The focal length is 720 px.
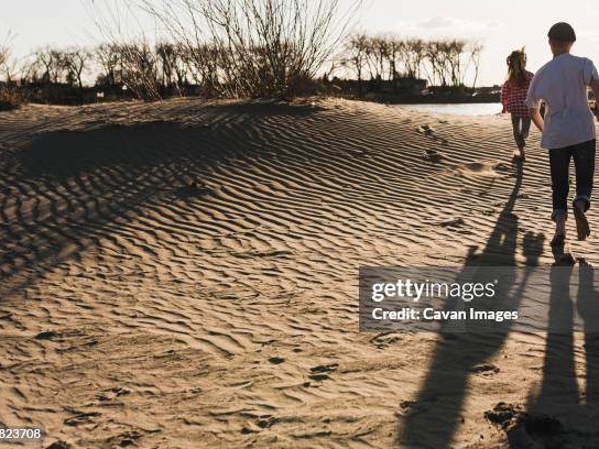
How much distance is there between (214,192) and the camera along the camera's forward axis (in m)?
8.91

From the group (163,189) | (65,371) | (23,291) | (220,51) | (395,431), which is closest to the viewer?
(395,431)

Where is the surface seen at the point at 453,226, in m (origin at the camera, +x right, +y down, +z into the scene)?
(1.61, 0.02, 7.55)

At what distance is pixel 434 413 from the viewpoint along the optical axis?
340 cm

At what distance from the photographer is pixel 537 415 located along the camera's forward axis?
3.36 metres

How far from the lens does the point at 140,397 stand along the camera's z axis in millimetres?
3718

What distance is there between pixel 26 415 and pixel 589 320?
3.40 meters

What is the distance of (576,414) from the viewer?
11.0 feet

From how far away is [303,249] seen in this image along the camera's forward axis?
6.68 meters

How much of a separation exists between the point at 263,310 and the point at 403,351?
3.87 feet

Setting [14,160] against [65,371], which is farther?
[14,160]

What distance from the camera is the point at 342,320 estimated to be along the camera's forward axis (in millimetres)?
4778

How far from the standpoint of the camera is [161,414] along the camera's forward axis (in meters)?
3.52

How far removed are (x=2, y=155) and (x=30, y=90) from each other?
12017 millimetres

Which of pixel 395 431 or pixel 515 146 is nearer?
pixel 395 431

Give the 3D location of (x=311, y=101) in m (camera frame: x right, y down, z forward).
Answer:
(0.23, -2.45, 14.38)

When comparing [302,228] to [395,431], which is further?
[302,228]

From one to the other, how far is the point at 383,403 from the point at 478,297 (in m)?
1.92

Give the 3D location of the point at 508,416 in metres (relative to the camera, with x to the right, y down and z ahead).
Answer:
(0.97, 0.89, 3.36)

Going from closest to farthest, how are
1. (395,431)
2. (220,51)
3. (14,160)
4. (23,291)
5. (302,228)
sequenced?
(395,431), (23,291), (302,228), (14,160), (220,51)

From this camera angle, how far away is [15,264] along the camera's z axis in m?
6.30

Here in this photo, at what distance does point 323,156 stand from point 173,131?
2709 millimetres

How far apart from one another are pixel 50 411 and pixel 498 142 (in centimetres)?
1030
